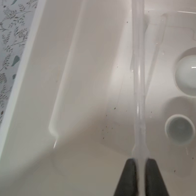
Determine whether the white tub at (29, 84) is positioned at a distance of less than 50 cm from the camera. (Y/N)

Y

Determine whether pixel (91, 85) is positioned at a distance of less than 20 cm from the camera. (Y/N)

N

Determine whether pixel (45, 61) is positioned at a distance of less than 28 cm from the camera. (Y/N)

Y

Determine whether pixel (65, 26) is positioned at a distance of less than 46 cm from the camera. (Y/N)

Y

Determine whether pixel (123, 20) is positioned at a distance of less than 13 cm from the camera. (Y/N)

N

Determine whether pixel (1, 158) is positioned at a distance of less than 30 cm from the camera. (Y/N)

Y

